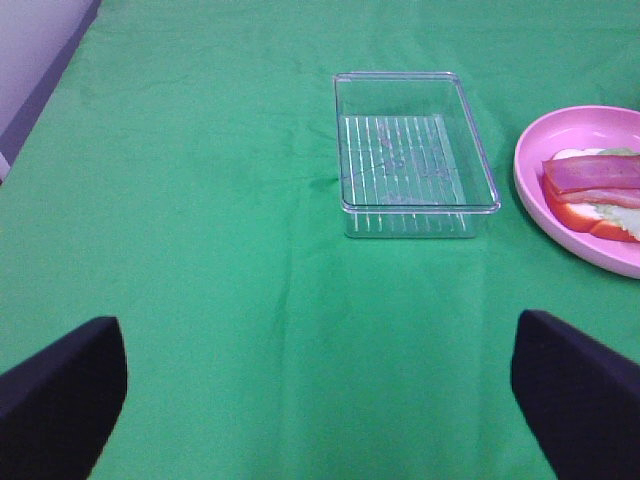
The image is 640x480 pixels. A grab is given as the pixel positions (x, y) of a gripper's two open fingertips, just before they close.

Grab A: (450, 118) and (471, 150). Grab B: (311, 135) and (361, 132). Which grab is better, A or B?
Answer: B

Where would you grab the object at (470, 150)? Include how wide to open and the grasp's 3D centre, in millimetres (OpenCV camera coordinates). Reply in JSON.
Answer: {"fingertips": [[436, 136], [484, 132]], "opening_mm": 51, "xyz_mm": [147, -87, 513]}

